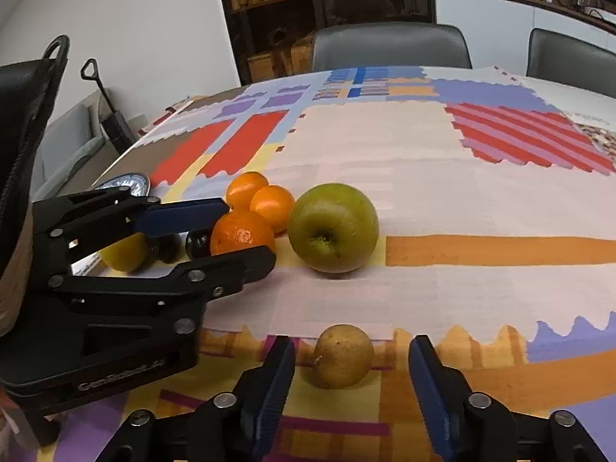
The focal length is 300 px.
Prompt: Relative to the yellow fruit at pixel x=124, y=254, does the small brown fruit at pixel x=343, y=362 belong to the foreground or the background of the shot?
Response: The foreground.

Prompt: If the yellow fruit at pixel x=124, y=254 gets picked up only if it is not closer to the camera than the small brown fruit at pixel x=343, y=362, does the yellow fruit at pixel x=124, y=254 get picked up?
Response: Yes.

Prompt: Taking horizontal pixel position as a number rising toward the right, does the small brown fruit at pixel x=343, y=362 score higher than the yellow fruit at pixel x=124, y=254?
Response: Yes.

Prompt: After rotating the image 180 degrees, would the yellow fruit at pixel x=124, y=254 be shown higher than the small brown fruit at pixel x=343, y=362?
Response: No.

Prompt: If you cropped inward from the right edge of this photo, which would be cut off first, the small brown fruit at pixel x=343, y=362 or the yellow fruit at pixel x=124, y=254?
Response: The small brown fruit.

